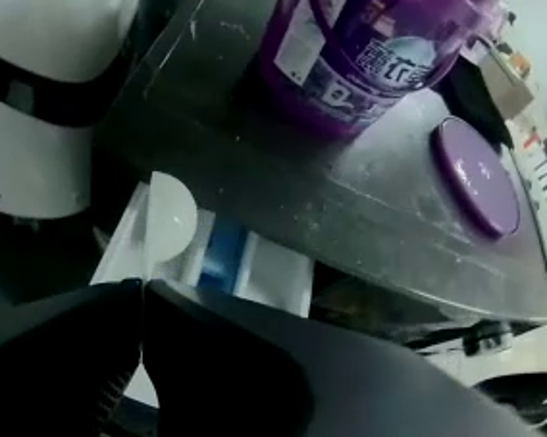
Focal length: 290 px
### Estimate the true distance between the white rounded scoop near (162, 216) and the drawer near (247, 272). Tell me briefly.
Best guess: 4.8 in.

### how far away is the white rounded scoop near (162, 216) from the camera in this shot
Tell me briefly.
5.1 in or so.

### depth of the spot at pixel (26, 77)
Tell me briefly.
Its depth is about 10.2 in.

